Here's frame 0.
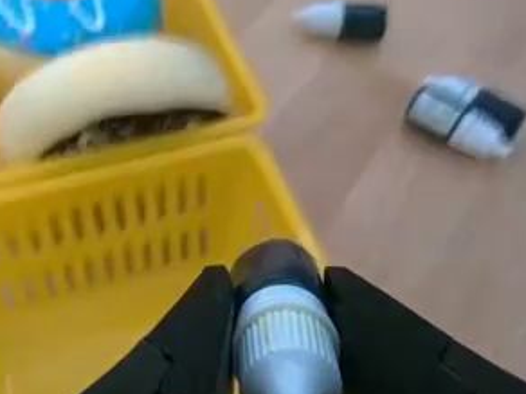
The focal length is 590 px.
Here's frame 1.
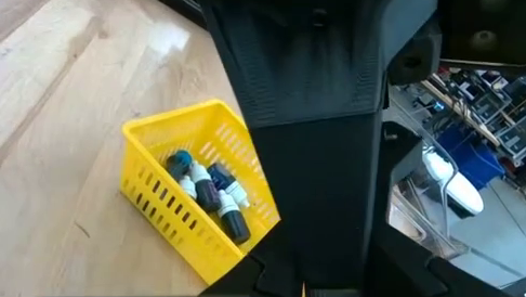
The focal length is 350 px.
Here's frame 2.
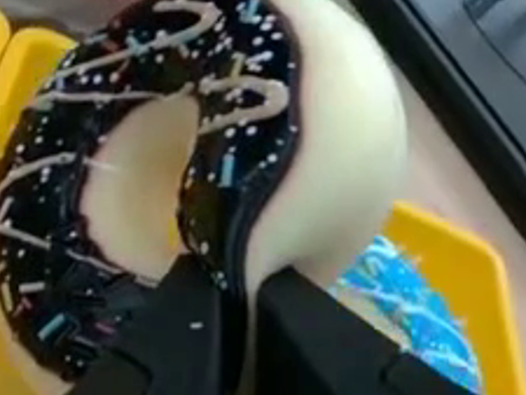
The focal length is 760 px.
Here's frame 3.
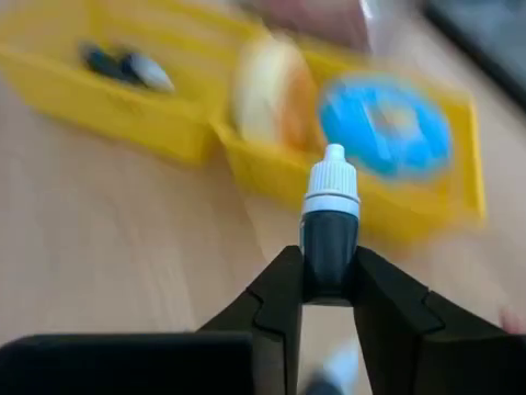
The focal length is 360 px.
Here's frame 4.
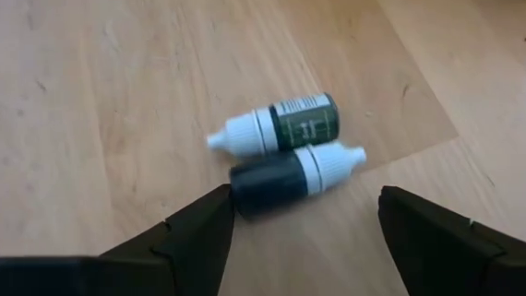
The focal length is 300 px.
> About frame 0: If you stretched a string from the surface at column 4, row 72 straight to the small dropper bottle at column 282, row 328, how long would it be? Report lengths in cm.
16.9 cm
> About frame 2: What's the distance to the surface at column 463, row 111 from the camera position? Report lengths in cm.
37.2 cm
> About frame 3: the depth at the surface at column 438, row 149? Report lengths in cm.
19.5 cm
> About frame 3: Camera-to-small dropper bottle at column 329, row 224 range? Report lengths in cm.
9.7 cm
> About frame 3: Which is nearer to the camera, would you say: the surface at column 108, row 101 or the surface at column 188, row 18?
the surface at column 108, row 101
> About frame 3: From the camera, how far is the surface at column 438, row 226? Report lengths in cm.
18.8 cm
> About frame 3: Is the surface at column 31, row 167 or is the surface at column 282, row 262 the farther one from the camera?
the surface at column 31, row 167
